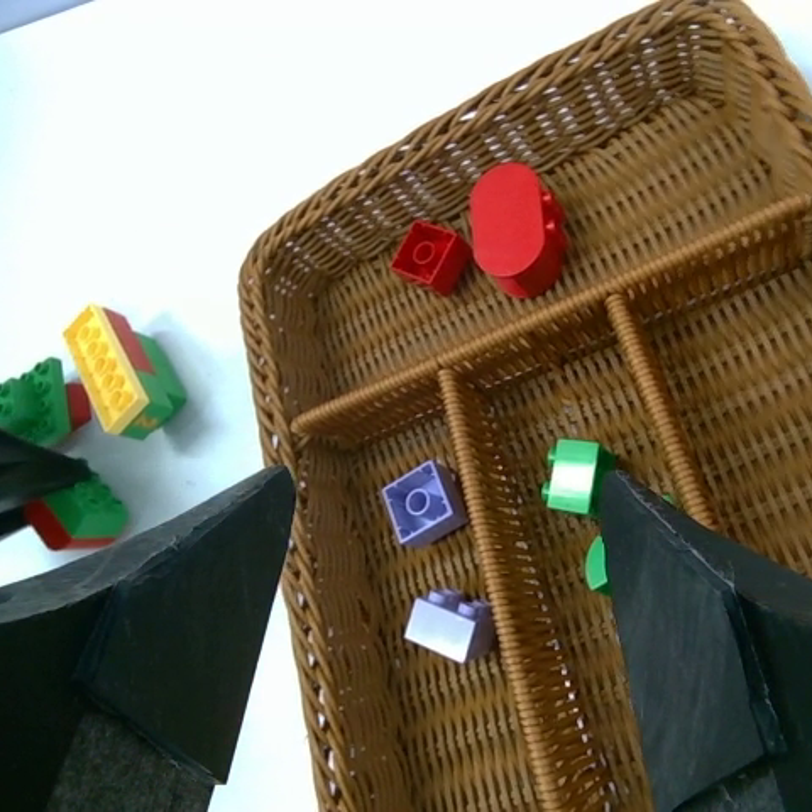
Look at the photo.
**Question:** Assuming grippers parked at each side edge of the image and the closer one picks things up, will the right gripper pick up the green lego at column 579, row 464? Return JSON.
**Answer:** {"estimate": "yes"}

**Question:** After a horizontal flip of the picture, which one should I tell a viewer is the leftmost, the pale purple lego at column 425, row 506 or the green brick at column 87, row 508? Return JSON.
**Answer:** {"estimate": "the pale purple lego"}

**Question:** If you edit the photo so the pale purple lego at column 425, row 506 and the green lego at column 579, row 464 trade places, would the green lego at column 579, row 464 then be on the left or right of the pale purple lego at column 425, row 506? Return JSON.
**Answer:** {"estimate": "left"}

**Question:** With x increasing rightward, is the step dx from the wicker tray at column 745, row 330 to the image centre positive? Return JSON.
**Answer:** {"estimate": "no"}

